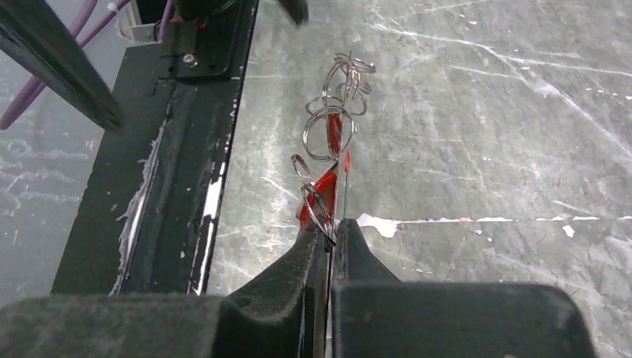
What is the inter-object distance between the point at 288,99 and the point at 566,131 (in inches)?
9.01

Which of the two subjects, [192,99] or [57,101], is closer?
[192,99]

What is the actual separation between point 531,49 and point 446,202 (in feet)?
0.541

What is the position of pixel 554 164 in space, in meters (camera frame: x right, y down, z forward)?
(0.177, -0.011, 0.286)

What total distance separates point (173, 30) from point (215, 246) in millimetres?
230

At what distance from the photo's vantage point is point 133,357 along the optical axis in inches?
1.25

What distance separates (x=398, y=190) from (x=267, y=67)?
17.5cm

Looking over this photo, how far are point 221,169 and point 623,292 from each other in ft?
0.987

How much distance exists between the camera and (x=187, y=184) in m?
0.340

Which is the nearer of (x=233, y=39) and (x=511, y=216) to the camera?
(x=511, y=216)

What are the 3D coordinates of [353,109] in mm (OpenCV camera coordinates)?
(32, -59, 343)

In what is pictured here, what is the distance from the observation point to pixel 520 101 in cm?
31.5

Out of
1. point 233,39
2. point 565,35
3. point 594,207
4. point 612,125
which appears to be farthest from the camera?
point 233,39

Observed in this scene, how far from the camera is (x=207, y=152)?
35.1 cm

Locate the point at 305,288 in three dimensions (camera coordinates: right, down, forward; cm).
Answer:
(-0.2, 2.2, 8.4)

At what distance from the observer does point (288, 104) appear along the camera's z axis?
0.358m

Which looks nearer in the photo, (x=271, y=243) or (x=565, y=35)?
(x=271, y=243)

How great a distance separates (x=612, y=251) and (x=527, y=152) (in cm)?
8.9

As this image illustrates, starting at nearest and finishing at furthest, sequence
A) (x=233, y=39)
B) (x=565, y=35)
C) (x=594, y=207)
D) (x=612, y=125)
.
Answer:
1. (x=594, y=207)
2. (x=612, y=125)
3. (x=565, y=35)
4. (x=233, y=39)

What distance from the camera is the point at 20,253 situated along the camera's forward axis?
33.9 cm

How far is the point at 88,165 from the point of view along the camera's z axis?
36.6 cm

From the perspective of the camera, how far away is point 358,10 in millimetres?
394

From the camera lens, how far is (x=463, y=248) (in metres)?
0.273
